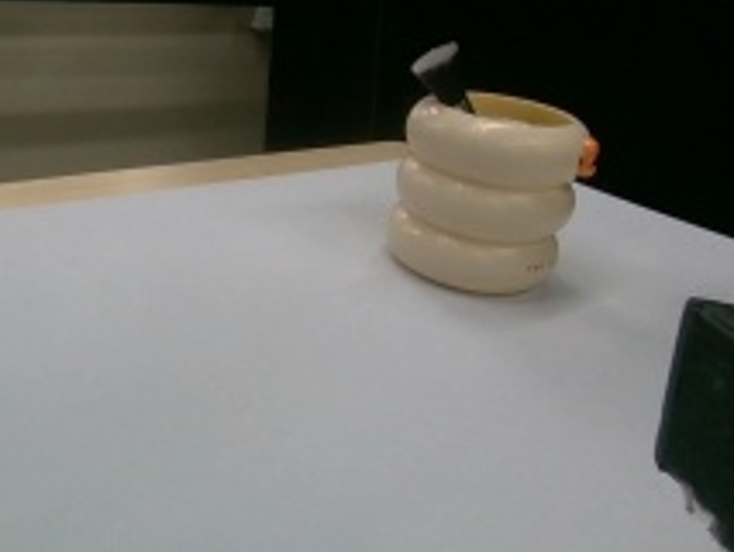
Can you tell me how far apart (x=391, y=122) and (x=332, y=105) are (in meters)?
0.133

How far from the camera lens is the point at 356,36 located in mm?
1571

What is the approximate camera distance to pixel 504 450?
0.320 meters

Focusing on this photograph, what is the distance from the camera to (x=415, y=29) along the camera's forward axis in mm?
1584

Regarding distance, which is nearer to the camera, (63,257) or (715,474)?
(715,474)

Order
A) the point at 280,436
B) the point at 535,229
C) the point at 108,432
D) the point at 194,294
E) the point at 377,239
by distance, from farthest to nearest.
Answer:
the point at 377,239
the point at 535,229
the point at 194,294
the point at 280,436
the point at 108,432

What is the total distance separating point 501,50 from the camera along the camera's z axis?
1.420 metres

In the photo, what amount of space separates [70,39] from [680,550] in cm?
157.4

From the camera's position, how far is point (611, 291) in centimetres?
49.3

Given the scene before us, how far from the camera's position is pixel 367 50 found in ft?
5.234

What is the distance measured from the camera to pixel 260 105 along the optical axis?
79.38 inches

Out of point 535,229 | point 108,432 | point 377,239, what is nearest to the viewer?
point 108,432

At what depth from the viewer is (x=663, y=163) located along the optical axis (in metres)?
1.205

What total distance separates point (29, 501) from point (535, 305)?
0.308 meters

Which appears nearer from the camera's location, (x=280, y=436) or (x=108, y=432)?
(x=108, y=432)

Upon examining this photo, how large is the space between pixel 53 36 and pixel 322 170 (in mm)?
1154

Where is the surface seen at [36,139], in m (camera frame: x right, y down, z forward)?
(-0.728, -0.303, 1.555)

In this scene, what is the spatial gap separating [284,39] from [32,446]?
1341mm

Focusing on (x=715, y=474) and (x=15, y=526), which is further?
(x=15, y=526)

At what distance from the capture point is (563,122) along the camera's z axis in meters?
0.459

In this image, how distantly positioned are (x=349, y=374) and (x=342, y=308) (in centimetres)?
6.5

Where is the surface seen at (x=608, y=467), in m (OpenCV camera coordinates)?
(0.095, 0.077, 0.323)

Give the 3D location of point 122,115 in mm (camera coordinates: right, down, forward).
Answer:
(-576, -380, 1698)
